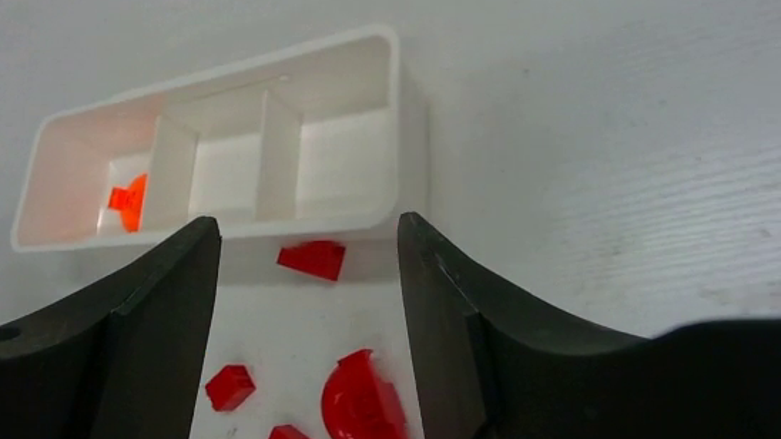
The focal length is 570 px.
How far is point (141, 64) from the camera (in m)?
0.464
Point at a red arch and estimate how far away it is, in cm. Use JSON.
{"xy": [368, 408], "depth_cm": 25.3}
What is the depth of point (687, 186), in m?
0.233
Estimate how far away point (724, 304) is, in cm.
21.4
